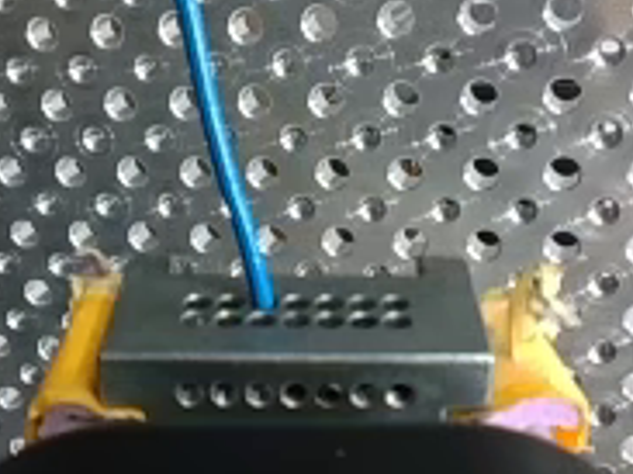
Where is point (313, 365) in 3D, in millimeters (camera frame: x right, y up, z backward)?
(0, -14, -115)

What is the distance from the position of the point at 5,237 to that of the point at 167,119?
0.071m

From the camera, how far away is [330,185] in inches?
11.11

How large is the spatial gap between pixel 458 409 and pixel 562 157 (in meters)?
0.155

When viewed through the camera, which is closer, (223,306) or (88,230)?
(223,306)

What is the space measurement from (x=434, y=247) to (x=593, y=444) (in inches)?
2.85

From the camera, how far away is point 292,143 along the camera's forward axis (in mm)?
281

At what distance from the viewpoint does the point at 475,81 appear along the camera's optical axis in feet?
0.851

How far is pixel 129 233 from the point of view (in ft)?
1.003

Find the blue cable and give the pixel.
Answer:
(202, 91)

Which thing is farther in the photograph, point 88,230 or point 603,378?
point 88,230

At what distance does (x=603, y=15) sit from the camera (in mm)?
245

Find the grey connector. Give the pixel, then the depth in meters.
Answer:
(288, 333), 0.118 meters

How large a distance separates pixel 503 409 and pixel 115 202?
204 millimetres

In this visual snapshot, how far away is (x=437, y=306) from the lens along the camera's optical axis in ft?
0.406

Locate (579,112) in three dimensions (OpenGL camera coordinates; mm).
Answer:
(64, 30, -256)

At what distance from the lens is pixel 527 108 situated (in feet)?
0.849

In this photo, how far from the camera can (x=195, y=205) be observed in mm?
295

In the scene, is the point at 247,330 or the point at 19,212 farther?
the point at 19,212
